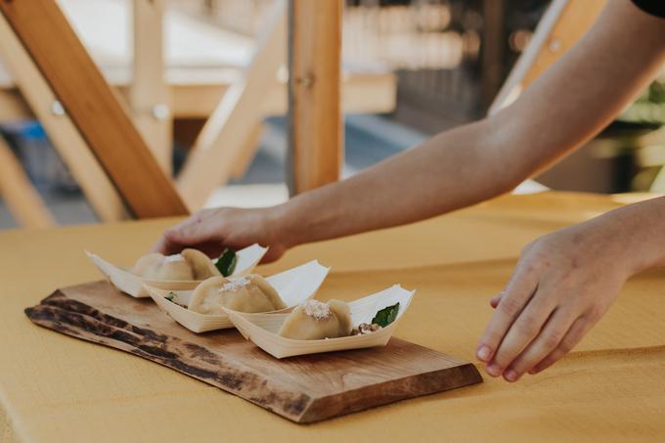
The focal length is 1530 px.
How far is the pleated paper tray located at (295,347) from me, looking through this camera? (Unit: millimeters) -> 1267
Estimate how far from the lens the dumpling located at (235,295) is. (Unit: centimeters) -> 134.9
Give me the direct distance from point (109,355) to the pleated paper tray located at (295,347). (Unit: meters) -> 0.193
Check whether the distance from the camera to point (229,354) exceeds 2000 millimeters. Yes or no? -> no
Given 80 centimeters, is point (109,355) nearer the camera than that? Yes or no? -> no
